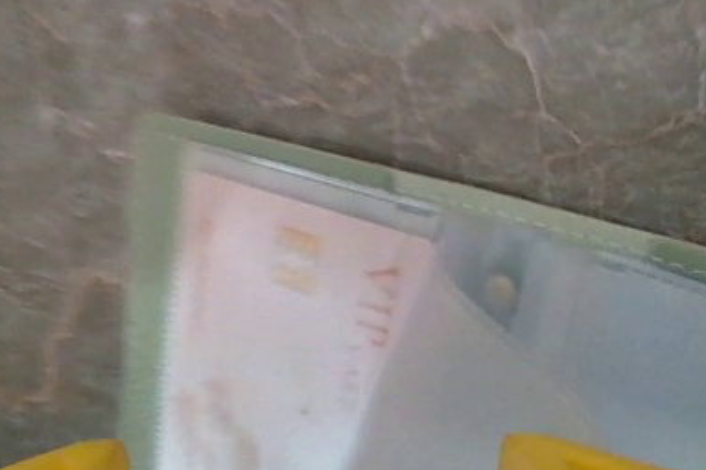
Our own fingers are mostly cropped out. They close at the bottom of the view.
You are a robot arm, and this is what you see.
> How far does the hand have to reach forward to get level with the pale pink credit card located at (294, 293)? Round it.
About 5 centimetres along the axis.
